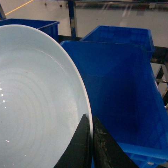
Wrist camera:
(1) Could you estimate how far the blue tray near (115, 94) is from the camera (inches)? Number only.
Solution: 22.4
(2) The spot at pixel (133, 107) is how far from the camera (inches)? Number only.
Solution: 20.2
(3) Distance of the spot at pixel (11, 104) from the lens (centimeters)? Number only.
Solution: 12.7
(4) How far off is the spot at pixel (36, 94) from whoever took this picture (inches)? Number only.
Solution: 4.7
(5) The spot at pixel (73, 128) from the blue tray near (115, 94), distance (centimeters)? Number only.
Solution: 48.5
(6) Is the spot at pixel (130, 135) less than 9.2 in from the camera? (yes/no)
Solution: No.
